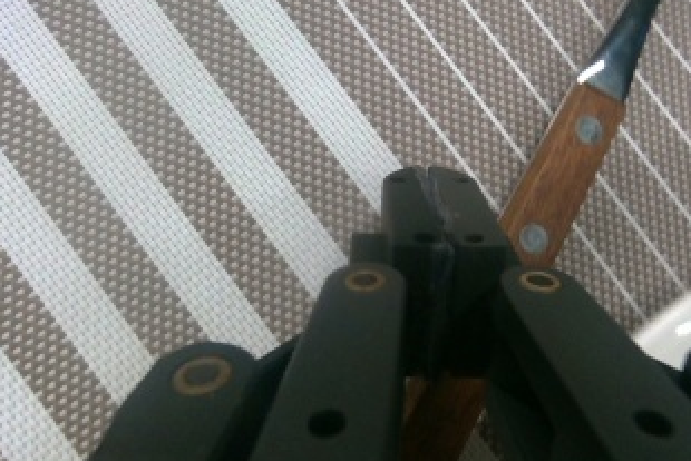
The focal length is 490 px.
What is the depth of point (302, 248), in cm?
10.6
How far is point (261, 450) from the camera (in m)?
0.05
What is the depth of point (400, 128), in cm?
11.2
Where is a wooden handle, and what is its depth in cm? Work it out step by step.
Location: (547, 197)
Endpoints: (532, 163), (588, 190)
Span in pixels = √((588 − 532)² + (190 − 163)²) = 62 px
Actual span ≈ 1.3 cm
Distance from the camera = focal length × actual span / span in pixels = 490 × 1.3 / 62 = 10.3 cm
